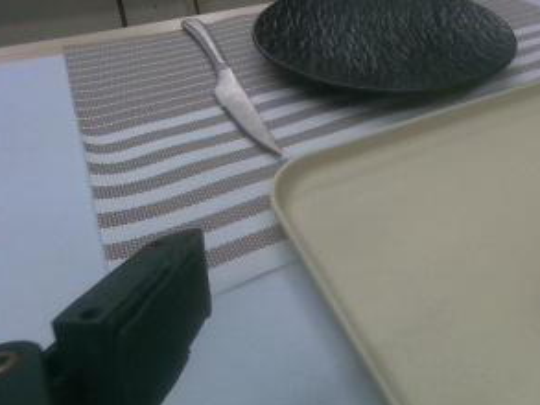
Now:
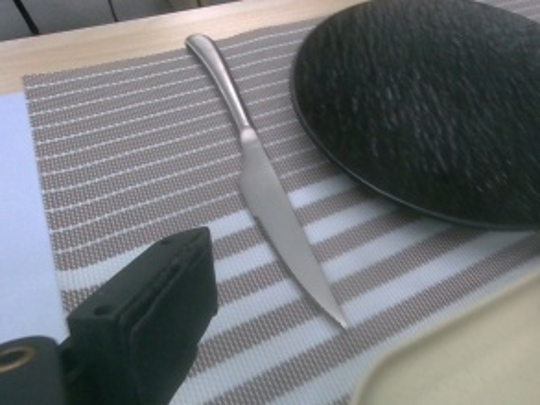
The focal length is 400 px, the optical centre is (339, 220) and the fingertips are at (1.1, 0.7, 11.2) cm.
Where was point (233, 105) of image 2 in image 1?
[212, 53]
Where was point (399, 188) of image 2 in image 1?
[335, 77]
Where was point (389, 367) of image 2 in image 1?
[309, 167]
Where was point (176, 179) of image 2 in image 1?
[169, 93]
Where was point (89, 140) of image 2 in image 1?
[108, 77]
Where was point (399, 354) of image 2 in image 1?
[316, 158]
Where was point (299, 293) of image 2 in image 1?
[252, 144]
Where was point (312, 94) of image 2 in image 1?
[268, 36]
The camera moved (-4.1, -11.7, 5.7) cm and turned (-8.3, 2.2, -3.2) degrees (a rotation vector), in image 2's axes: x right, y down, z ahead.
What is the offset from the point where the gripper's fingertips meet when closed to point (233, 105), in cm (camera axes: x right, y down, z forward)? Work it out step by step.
In image 1: (212, 53)
Lens distortion: small
Without the rotation = (212, 53) rotated by (8.3, -2.2, 3.2) degrees = (196, -31)
Disparity in y = -31 - 105 = -136 px
Pixels from centre = -31 - 220 = -251 px
Depth = (focal length × move down - pixels from centre × move ahead) / disparity = (400 × (-11.7) - (-251) × 5.7) / (-136) = (-4680 - (-1430.7)) / (-136) = -3249.3 / (-136) = 23.9 cm
Right of the camera = (x - centre x) × depth / focal length = (233 - 339) × 23.9 / 400 = -6.3 cm
Down from the camera = (y - centre y) × depth / focal length = (105 - 220) × 23.9 / 400 = -6.9 cm
Offset = (right, down, depth) - fingertips = (-6.3, -6.9, 23.9) - (1.1, 0.7, 11.2) = (-7.4, -7.6, 12.7) cm
Between the fingers? no
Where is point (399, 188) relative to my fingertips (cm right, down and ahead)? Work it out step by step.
In image 1: (335, 77)
Lens distortion: small
Without the rotation = (335, 77) rotated by (8.3, -2.2, 3.2) degrees = (329, 7)
Disparity in y = 7 - 188 = -181 px
Pixels from centre = 7 - 220 = -213 px
Depth = (focal length × move down - pixels from centre × move ahead) / disparity = (400 × (-11.7) - (-213) × 5.7) / (-181) = (-4680 - (-1214.1)) / (-181) = -3465.9 / (-181) = 19.1 cm
Right of the camera = (x - centre x) × depth / focal length = (399 - 339) × 19.1 / 400 = 2.9 cm
Down from the camera = (y - centre y) × depth / focal length = (188 - 220) × 19.1 / 400 = -1.5 cm
Offset = (right, down, depth) - fingertips = (2.9, -1.5, 19.1) - (1.1, 0.7, 11.2) = (1.8, -2.2, 7.9) cm
Between the fingers? no
